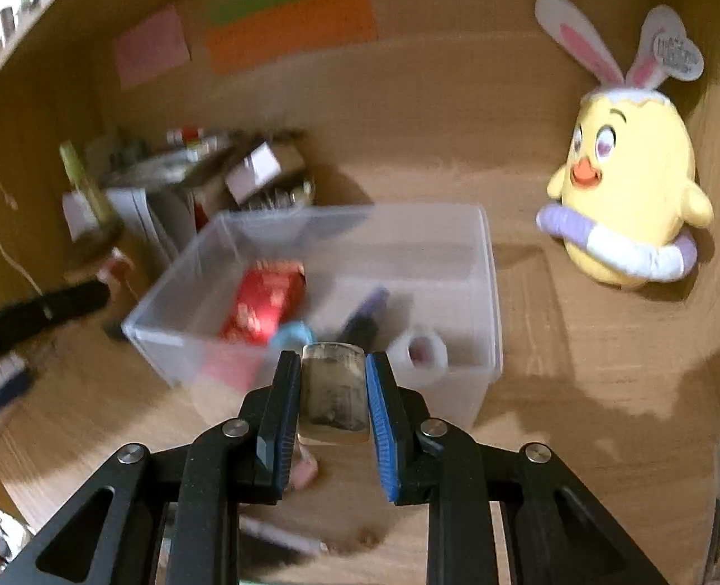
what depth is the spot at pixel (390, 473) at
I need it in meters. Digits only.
0.074

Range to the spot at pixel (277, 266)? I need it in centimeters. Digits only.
32.3

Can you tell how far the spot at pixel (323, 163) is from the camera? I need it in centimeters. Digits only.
40.6

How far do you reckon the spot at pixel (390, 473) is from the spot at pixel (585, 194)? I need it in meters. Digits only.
0.269

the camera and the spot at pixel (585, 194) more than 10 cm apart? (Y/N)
Y

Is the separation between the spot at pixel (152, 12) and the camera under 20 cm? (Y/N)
N

